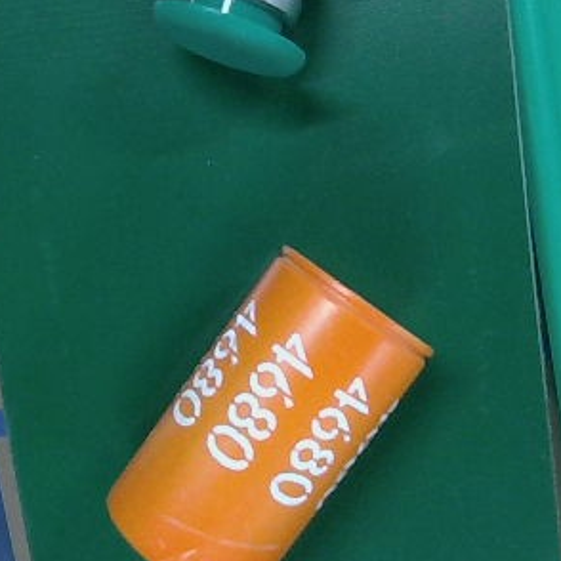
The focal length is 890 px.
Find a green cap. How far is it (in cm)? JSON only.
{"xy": [220, 27], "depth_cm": 20.6}
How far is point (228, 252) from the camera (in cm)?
23.7
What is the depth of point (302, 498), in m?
0.211
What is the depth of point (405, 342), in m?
0.209
